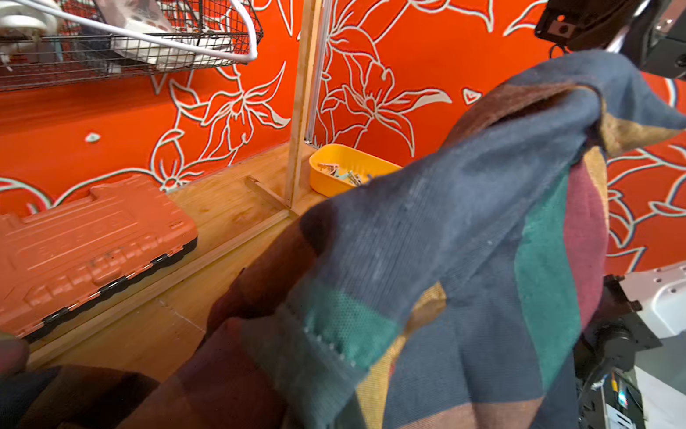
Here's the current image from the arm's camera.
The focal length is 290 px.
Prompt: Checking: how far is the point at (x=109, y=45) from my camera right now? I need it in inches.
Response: 12.2

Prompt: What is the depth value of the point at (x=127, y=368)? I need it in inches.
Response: 14.0

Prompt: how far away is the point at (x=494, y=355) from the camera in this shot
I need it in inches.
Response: 5.5

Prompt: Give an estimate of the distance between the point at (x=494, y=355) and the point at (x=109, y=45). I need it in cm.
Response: 44.3

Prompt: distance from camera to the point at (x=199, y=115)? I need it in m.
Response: 0.618

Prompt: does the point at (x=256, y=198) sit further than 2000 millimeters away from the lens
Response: no

